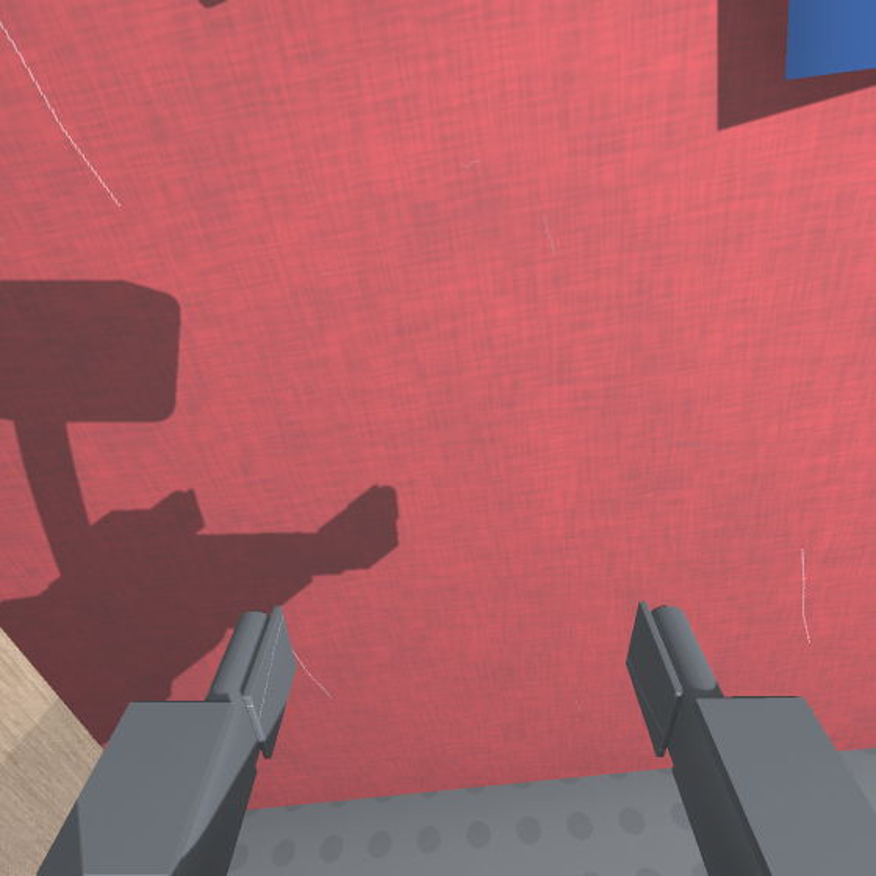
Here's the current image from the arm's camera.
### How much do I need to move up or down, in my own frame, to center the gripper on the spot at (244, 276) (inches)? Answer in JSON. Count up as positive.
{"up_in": 1.8}

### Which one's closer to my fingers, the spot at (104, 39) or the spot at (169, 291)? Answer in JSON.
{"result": "spot at (169, 291)"}

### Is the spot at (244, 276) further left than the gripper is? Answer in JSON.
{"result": true}

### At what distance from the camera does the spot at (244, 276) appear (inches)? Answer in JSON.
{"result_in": 8.3}

